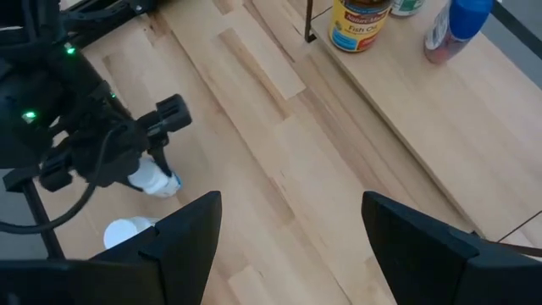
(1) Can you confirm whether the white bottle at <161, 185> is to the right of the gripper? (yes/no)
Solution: No
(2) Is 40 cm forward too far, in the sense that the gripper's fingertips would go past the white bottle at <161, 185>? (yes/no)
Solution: Yes
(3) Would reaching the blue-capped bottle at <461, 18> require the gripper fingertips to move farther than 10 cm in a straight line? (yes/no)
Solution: Yes
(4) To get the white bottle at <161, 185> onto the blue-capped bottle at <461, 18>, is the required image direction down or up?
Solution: Up
